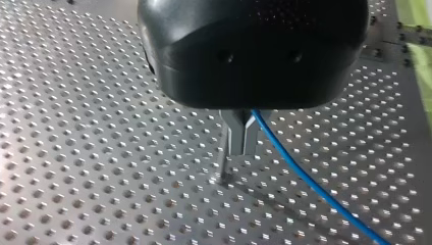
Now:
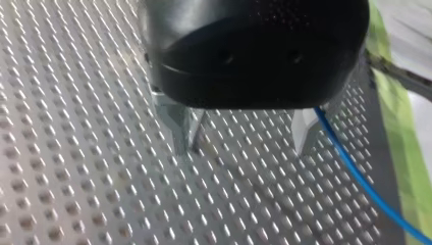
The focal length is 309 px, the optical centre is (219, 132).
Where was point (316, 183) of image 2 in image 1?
[349, 191]
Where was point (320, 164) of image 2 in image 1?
[353, 169]
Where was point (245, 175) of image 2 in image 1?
[275, 196]
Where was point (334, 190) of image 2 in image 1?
[369, 194]
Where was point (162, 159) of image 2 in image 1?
[196, 196]
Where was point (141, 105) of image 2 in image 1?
[169, 145]
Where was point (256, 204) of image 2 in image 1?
[290, 225]
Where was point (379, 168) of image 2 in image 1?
[418, 160]
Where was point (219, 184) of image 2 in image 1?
[252, 211]
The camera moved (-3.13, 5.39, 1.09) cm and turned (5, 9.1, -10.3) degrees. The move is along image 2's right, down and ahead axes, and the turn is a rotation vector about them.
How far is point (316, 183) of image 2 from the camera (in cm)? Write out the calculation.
Same point in image 1: (349, 191)
Lens distortion: small
Without the rotation = (349, 191) rotated by (-5, -9.1, 10.3) degrees = (283, 233)
Disparity in y = 233 − 183 = 50 px
Pixels from centre = 233 − 132 = 101 px
Depth = (focal length × move down − pixels from centre × move ahead) ÷ disparity = (309 × 5.39 − 101 × 1.09) ÷ 50 = (1665.51 − 110.09) ÷ 50 = 1555.42 ÷ 50 = 31.1 cm
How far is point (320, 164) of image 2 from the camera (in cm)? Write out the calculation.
Same point in image 1: (353, 169)
Lens distortion: small
Without the rotation = (353, 169) rotated by (-5, -9.1, 10.3) degrees = (289, 212)
Disparity in y = 212 − 164 = 48 px
Pixels from centre = 212 − 132 = 80 px
Depth = (focal length × move down − pixels from centre × move ahead) ÷ disparity = (309 × 5.39 − 80 × 1.09) ÷ 48 = (1665.51 − 87.2) ÷ 48 = 1578.31 ÷ 48 = 32.9 cm
